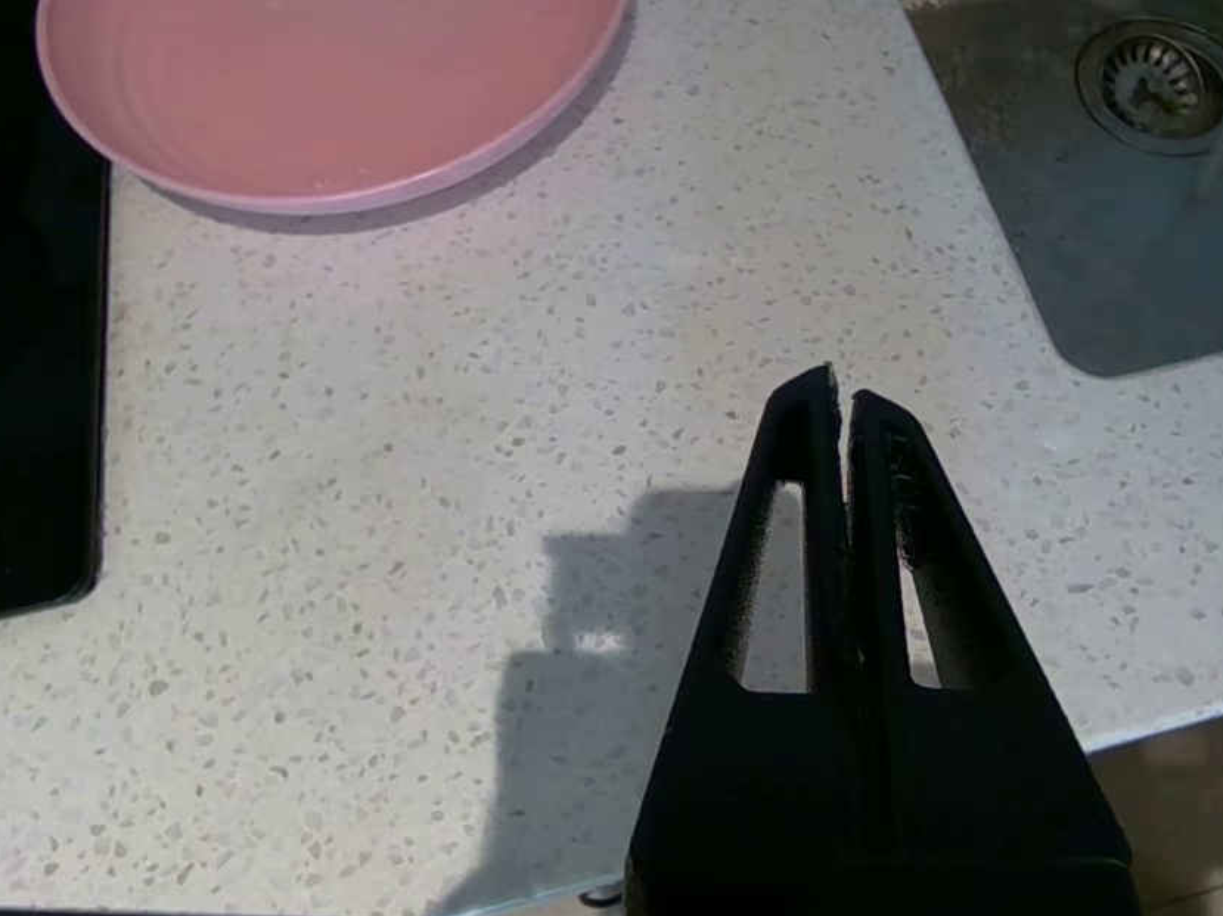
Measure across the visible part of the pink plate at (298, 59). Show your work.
Real size ~ 18.1 cm
Edges: (40, 59), (601, 59)
Apparent size = 601 - 40 = 561 px
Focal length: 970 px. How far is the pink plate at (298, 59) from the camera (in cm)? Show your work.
Distance = focal length * real size / apparent size = 970 * 18.1 / 561 = 31.3 cm
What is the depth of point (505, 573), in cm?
25.8
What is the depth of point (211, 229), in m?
0.304
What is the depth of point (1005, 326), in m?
0.292
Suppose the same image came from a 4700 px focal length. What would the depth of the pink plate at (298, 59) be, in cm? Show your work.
Distance = focal length * real size / apparent size = 4700 * 18.1 / 561 = 151.6 cm
